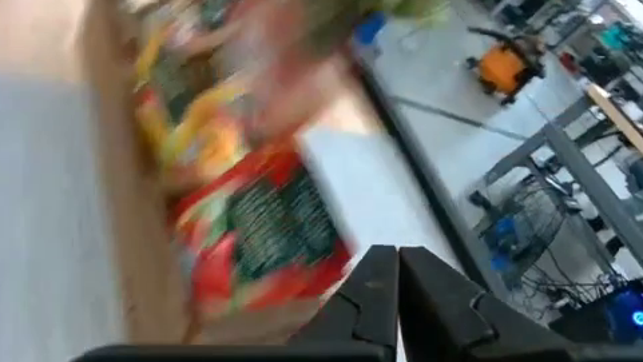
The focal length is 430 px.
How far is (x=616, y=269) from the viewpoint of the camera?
2.379 m

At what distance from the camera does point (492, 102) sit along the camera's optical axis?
389.6 centimetres

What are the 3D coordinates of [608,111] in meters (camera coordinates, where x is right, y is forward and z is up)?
(1.532, 2.189, 0.371)

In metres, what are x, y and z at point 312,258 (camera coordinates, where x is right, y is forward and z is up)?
(-0.004, 0.190, -0.034)

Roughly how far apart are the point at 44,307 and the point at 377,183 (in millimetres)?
274

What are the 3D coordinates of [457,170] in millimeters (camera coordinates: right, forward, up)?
(832, 2581, 64)

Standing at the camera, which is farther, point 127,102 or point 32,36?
point 32,36

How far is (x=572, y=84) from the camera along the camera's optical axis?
453.3 centimetres

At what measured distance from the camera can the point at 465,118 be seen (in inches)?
126.42

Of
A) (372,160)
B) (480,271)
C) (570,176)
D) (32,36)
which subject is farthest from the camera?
(570,176)

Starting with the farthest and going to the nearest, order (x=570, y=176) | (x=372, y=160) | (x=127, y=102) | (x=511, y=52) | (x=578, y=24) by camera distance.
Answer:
(x=578, y=24) > (x=511, y=52) > (x=570, y=176) > (x=372, y=160) > (x=127, y=102)

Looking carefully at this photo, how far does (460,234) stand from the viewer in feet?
1.319

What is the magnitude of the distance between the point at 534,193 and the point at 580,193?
1071mm

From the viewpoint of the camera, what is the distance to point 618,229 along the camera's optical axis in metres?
2.228

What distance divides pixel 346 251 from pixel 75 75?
21.0 centimetres

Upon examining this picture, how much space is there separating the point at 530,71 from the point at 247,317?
13.513 feet

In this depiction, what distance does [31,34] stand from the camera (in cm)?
28.3

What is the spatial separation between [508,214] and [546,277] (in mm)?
910

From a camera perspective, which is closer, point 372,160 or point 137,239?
point 137,239

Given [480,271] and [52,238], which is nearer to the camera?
[52,238]

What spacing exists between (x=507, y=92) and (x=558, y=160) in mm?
1291

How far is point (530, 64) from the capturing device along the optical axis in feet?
12.034

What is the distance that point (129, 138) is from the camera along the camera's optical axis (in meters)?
0.216
